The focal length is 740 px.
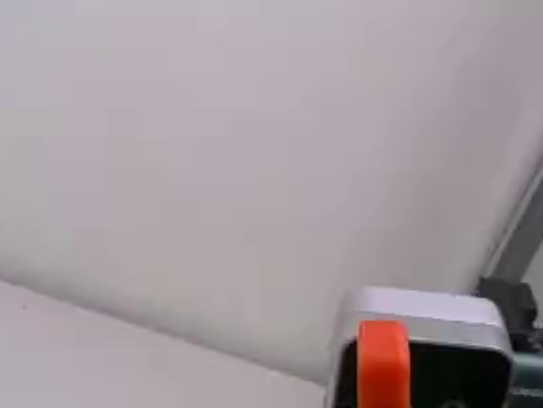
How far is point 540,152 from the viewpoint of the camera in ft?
2.886

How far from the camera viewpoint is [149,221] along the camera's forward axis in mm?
922

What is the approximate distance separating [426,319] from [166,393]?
71.7 centimetres

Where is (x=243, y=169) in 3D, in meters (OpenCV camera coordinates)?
(-0.031, -0.041, 0.898)

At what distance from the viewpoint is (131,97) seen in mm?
872

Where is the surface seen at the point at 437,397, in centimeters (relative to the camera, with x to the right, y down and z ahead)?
(4.1, 4.8, 18.3)

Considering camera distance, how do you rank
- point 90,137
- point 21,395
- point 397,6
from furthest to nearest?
1. point 90,137
2. point 397,6
3. point 21,395

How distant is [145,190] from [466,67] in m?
0.408

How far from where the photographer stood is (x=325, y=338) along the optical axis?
965 millimetres

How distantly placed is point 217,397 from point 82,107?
37.0 centimetres

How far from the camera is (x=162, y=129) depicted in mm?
884

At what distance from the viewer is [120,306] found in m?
0.960

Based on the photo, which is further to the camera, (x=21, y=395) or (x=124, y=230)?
(x=124, y=230)

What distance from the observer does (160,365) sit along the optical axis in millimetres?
904

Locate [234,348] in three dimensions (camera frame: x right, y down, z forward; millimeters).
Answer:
(-45, 185, 976)

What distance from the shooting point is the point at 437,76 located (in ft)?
2.799

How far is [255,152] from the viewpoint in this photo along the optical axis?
0.890m

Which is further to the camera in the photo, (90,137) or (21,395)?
(90,137)

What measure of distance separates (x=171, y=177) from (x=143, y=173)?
33 mm

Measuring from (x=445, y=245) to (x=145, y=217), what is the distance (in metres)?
0.371

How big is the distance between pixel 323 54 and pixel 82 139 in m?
0.297

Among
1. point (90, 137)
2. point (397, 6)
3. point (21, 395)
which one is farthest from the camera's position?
point (90, 137)
